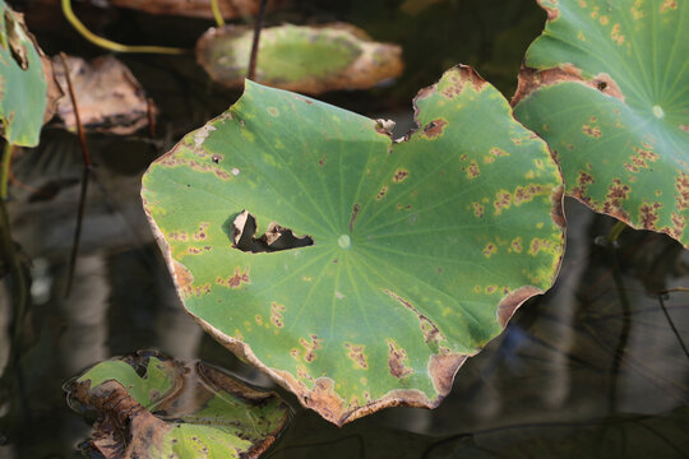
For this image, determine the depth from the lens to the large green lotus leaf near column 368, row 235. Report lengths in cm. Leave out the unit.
100.7
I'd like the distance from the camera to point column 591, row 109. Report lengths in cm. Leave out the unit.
106.7
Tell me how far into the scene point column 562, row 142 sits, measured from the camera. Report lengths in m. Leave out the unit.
1.064
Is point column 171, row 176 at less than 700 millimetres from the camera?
Nope
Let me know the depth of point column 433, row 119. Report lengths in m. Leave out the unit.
1.032
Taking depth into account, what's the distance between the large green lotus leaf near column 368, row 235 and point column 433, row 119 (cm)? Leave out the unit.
12.7
